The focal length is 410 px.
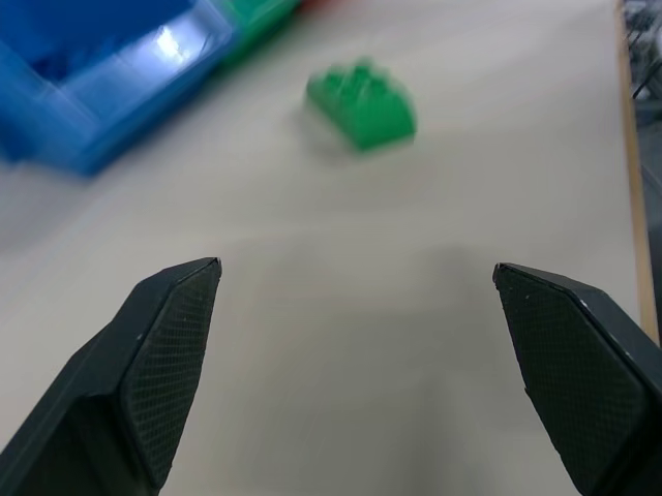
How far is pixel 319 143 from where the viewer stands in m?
0.211

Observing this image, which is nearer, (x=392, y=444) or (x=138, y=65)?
(x=392, y=444)

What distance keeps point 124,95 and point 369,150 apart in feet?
0.387

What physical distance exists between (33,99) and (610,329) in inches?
8.80

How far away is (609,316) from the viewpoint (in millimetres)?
67

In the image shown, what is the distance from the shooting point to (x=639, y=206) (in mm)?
158

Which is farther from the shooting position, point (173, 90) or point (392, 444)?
point (173, 90)

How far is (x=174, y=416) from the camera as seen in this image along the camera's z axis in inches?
2.76

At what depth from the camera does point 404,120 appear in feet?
0.633

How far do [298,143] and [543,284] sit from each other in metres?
0.159

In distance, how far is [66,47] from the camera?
0.927 ft

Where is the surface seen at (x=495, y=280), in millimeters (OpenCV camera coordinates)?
(41, 8, 101)

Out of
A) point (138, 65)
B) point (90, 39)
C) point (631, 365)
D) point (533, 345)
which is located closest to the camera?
point (631, 365)

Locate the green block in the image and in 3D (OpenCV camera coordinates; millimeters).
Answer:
(363, 102), at (16, -70, 193)

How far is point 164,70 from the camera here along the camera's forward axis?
0.655 feet

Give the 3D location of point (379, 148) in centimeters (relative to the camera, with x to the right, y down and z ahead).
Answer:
(2.4, -5.0, 19.9)

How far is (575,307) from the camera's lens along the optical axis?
0.070 meters

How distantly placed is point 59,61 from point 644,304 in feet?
1.180
